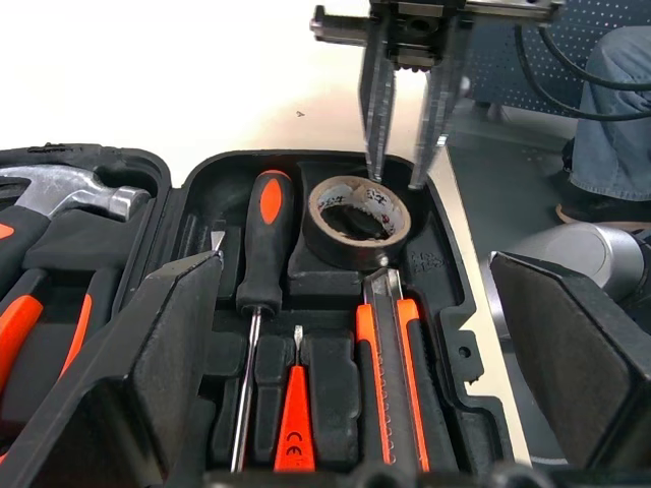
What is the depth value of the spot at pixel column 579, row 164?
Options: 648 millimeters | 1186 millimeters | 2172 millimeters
1186 millimeters
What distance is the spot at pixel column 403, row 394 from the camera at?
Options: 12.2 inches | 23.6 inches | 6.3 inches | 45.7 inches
6.3 inches
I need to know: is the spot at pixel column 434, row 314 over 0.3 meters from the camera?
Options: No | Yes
No
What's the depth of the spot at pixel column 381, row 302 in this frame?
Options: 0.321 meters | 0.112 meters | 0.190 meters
0.190 meters
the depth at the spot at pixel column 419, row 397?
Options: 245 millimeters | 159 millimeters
159 millimeters
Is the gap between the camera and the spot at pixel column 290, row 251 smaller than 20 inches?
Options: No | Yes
Yes
